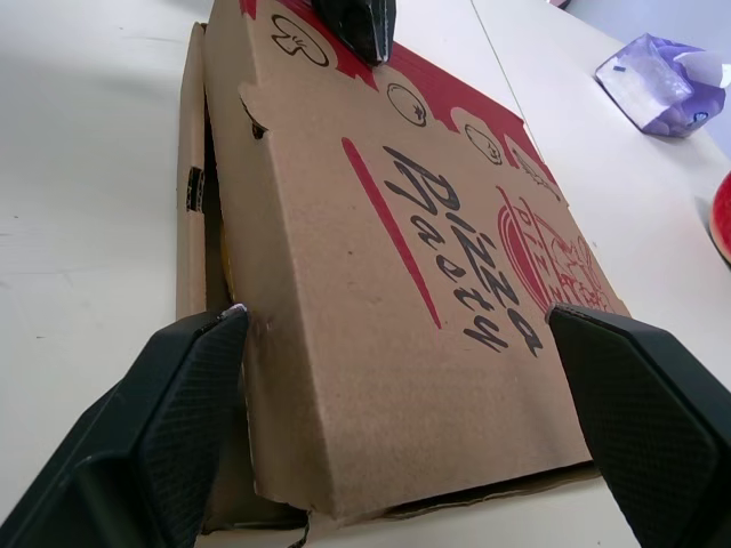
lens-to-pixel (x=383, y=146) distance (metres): 0.141
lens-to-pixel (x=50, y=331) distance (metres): 0.115
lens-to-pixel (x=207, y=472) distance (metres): 0.076
